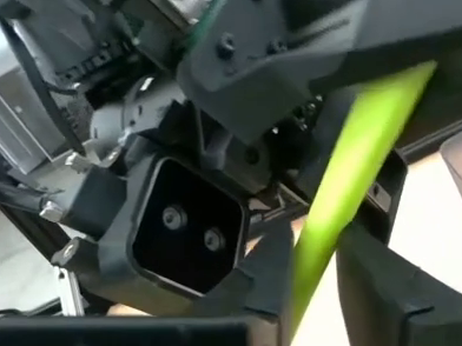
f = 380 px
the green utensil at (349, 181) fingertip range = 2 cm
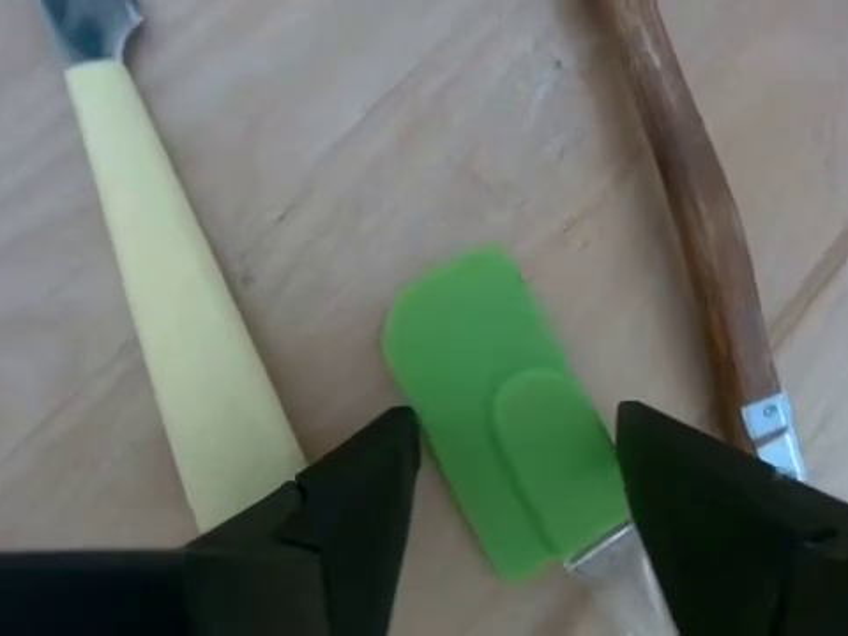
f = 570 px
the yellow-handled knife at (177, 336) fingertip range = 6 cm
